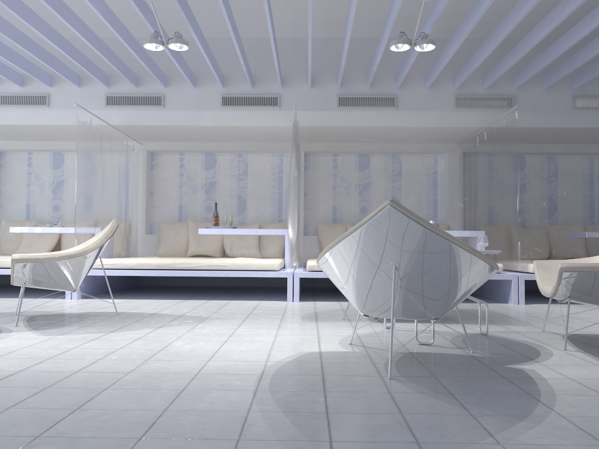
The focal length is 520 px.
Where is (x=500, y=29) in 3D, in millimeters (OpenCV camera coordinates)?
(1831, -1777, 4726)

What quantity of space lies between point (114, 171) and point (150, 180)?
1.13m

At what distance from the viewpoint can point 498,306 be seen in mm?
4905

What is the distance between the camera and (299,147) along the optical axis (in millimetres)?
5579

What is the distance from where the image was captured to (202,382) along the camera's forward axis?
2076mm

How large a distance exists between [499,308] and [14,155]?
6.78 meters

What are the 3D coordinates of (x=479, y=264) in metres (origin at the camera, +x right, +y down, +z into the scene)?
(0.80, 0.18, 2.31)

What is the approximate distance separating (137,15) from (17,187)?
338 cm

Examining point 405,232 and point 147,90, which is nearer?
point 405,232

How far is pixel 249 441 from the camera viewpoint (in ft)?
4.74

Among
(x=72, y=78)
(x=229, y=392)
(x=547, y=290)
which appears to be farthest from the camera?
(x=72, y=78)

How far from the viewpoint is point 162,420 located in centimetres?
162

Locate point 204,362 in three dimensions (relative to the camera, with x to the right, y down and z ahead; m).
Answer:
(-0.44, 0.65, 2.42)

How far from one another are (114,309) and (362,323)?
2137 mm

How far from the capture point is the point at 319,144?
23.7 ft

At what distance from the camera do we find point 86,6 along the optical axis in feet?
18.0

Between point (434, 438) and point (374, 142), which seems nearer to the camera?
point (434, 438)

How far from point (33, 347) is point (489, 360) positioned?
2342mm

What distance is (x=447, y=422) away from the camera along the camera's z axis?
1616 millimetres

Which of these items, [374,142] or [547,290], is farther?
[374,142]

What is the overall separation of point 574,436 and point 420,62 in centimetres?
542

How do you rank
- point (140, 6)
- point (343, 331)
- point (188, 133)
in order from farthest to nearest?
point (188, 133) → point (140, 6) → point (343, 331)

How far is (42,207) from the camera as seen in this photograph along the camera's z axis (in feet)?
24.4
